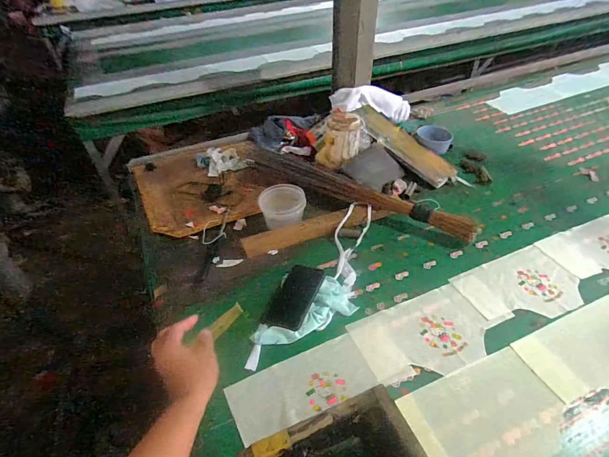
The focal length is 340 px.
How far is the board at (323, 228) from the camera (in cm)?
85.3
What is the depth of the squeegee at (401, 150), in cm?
105.3
